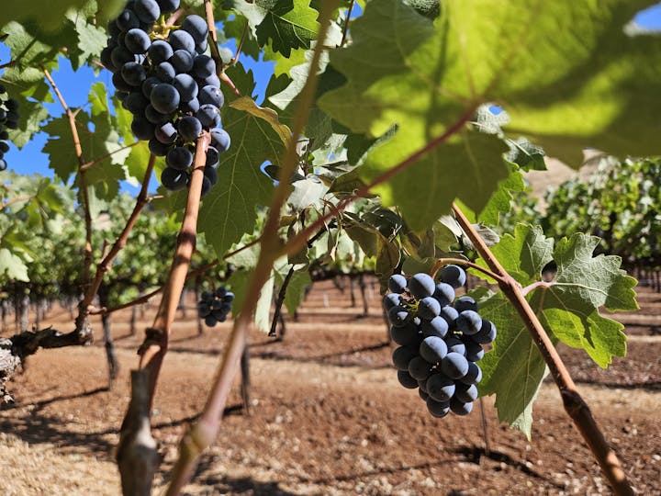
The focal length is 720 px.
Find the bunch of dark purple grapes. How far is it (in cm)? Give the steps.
Location: (437, 339)
Endpoints: (422, 273), (457, 414)
Span in the image = sqrt((457 - 422)**2 + (414 - 273)**2) = 145 px
True span ~ 10.5 cm
Distance = focal length * true span / span in the image = 720 * 10.5 / 145 = 52.1 cm
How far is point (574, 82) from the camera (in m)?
0.326
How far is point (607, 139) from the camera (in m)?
0.326
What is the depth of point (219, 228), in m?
0.621
